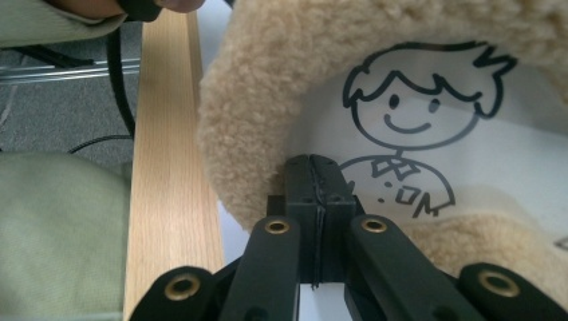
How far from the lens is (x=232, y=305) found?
0.162 ft

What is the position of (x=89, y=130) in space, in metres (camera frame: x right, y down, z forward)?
(-0.691, -0.106, 1.028)

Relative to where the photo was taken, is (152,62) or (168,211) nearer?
(168,211)

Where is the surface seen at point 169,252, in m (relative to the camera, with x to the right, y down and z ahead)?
(-0.058, 0.046, 0.147)

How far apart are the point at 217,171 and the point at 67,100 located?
1284 millimetres

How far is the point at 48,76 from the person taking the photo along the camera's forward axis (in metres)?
1.14

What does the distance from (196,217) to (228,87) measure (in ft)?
0.30

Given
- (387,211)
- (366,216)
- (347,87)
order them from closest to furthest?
(366,216) < (347,87) < (387,211)

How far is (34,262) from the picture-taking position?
170 mm

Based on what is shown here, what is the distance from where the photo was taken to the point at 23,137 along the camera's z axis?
1.01 m

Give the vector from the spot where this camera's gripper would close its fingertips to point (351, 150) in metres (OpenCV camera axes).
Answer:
(0.020, -0.011, 0.009)

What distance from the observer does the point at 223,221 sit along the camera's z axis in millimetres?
150

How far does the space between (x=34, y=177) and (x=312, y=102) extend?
0.23m

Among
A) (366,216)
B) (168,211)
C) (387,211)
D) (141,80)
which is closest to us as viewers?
(366,216)

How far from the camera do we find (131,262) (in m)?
0.14

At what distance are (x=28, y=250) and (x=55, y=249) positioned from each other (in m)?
0.01

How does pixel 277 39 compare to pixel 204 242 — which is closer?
pixel 277 39

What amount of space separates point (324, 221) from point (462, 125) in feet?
0.22

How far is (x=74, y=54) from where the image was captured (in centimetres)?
117.4

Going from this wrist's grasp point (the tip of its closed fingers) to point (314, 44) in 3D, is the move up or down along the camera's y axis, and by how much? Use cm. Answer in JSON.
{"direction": "up", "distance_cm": 3.8}

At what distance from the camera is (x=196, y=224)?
154mm

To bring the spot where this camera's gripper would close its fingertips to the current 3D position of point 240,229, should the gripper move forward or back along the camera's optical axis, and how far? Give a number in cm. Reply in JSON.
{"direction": "forward", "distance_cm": 3.4}

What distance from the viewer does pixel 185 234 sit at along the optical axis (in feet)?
0.50

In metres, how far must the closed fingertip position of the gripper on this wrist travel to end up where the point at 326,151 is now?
0.02

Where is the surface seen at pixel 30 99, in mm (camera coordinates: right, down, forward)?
(-954, -229, 1088)

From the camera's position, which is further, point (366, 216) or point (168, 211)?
point (168, 211)

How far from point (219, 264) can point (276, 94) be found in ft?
0.31
